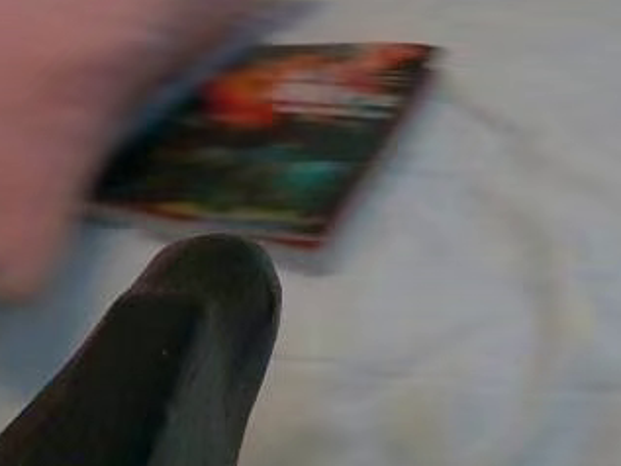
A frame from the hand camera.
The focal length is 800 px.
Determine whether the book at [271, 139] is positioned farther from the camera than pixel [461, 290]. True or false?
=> True
